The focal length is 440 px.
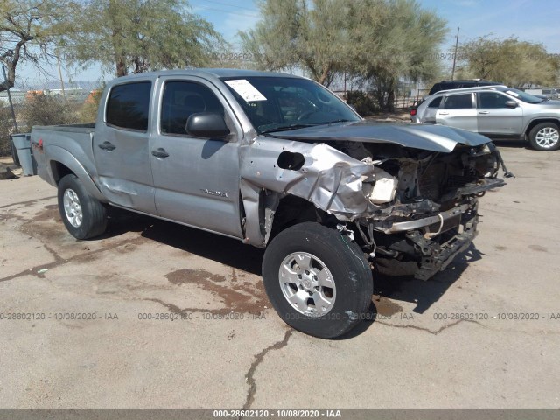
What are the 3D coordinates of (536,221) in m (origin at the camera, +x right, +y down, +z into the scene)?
(3.58, 0.16, 6.12)

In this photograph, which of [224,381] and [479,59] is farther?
[479,59]

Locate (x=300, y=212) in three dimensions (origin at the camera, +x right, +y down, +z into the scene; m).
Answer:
(0.17, 0.02, 3.68)

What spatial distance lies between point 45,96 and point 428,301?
48.6 ft

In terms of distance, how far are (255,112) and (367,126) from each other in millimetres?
954

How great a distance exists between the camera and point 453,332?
3.44m

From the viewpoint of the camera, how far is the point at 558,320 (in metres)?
3.59

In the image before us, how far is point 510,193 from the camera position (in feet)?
25.3

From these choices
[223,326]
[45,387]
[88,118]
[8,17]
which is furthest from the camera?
[88,118]

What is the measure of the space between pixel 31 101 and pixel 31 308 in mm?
12509

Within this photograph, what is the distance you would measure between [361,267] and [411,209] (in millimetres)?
546

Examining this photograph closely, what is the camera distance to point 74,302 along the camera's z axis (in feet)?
13.3

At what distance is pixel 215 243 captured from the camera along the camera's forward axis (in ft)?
18.0

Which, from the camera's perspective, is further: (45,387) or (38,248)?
(38,248)

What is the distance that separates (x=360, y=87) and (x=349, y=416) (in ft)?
86.8

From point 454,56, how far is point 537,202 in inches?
1368

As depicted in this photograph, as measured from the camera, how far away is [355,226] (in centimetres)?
336

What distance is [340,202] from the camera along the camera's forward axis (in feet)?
9.84

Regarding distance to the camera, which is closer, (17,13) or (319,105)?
(319,105)

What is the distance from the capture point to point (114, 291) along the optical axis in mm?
4254

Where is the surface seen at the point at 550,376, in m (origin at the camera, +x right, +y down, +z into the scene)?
(1.79, 1.10, 2.91)

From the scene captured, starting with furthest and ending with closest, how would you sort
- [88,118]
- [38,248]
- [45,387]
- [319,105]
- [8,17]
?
[88,118] → [8,17] → [38,248] → [319,105] → [45,387]

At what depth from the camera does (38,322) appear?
147 inches
